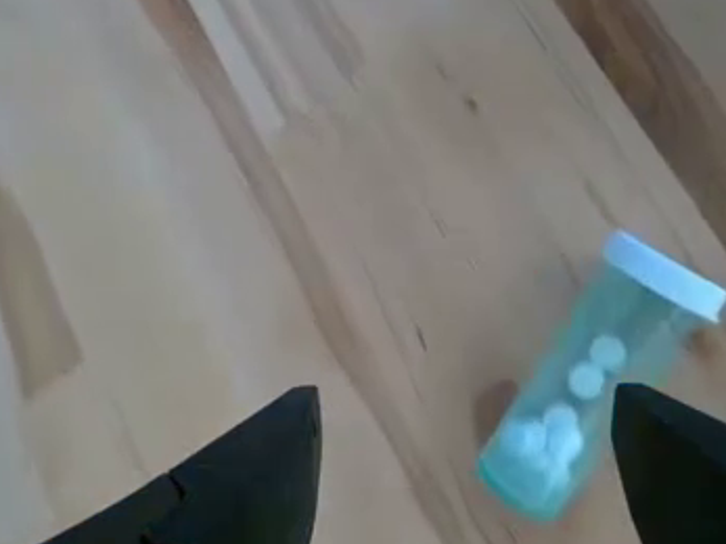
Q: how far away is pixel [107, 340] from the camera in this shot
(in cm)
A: Depth: 22 cm.
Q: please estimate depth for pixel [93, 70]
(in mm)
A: I'd say 235 mm.
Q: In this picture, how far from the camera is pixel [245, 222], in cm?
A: That's 20 cm.
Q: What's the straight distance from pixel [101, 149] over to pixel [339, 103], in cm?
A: I'd say 9 cm.
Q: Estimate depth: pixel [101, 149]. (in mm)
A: 231 mm, roughly.
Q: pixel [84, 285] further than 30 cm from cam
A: no
